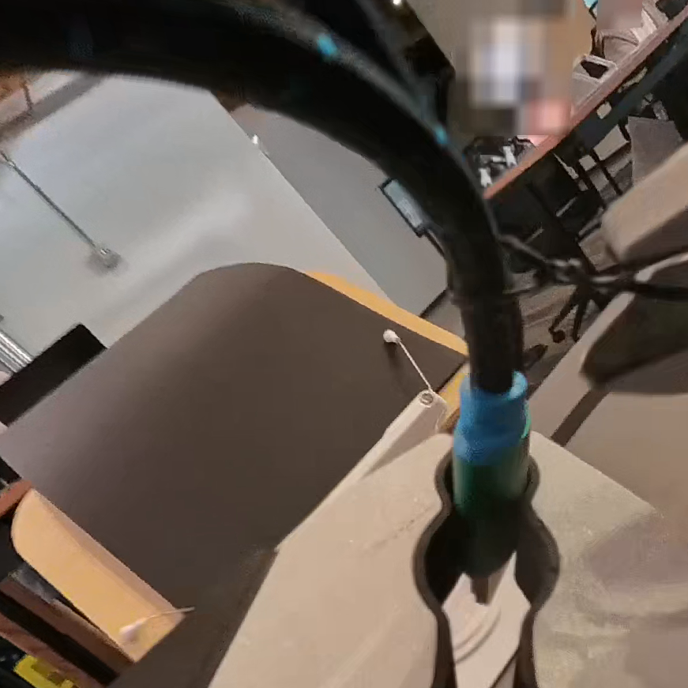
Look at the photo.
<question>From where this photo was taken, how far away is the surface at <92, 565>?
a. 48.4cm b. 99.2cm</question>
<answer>a. 48.4cm</answer>
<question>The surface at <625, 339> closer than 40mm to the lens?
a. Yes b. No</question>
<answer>b. No</answer>
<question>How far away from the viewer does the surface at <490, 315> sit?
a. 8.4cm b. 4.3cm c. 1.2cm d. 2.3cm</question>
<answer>a. 8.4cm</answer>
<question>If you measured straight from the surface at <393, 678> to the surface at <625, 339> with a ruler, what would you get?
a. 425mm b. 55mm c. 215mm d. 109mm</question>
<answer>b. 55mm</answer>
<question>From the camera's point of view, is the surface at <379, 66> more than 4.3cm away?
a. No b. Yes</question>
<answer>b. Yes</answer>
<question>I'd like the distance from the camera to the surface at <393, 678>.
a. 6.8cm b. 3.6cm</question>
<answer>a. 6.8cm</answer>
